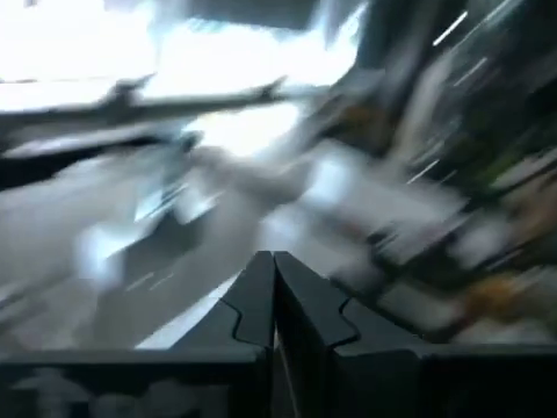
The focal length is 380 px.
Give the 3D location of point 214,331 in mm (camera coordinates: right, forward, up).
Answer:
(-11, 62, -20)

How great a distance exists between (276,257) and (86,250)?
1723mm

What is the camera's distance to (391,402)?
0.042m

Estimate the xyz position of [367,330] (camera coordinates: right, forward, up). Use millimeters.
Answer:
(15, 64, -20)

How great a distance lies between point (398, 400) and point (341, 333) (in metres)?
0.022

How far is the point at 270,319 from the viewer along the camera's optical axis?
69mm

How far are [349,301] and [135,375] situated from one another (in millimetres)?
49

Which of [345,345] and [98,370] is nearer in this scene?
[98,370]

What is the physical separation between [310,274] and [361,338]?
2.9 centimetres

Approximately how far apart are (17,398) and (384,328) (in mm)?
54

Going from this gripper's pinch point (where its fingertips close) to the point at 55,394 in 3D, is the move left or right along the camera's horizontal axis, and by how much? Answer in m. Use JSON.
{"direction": "left", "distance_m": 0.022}

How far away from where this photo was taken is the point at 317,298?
3.00 inches

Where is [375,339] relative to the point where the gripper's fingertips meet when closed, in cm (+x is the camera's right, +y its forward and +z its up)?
(1.4, -4.8, -0.2)

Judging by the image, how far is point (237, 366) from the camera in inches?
1.38

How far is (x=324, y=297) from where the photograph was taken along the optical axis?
7.7cm

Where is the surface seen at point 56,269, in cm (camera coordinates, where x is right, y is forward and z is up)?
(-99.7, 161.1, -27.4)

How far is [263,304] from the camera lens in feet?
0.239

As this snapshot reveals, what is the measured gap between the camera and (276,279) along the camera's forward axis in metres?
0.089

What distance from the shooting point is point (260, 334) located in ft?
0.202

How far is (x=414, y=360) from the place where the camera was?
3.8cm

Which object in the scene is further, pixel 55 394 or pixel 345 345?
pixel 345 345

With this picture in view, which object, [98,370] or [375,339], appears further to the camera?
[375,339]

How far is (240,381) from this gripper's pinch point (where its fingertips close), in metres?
0.074
